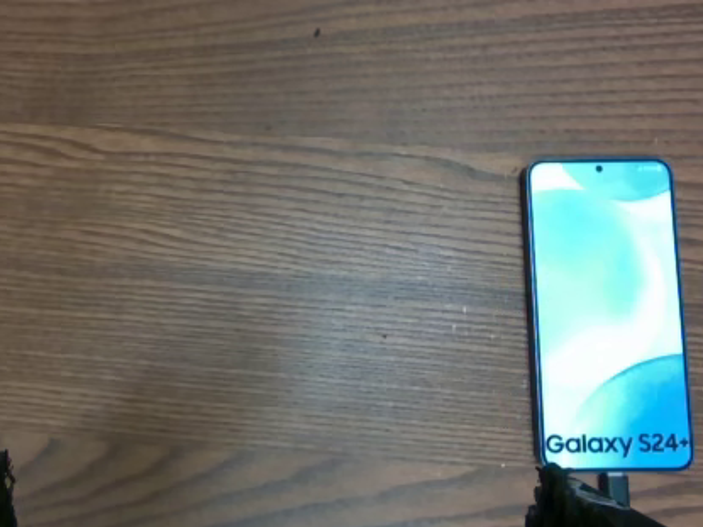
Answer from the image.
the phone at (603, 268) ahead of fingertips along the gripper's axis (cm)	18.8
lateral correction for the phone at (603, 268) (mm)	165 to the right
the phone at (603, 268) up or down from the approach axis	down
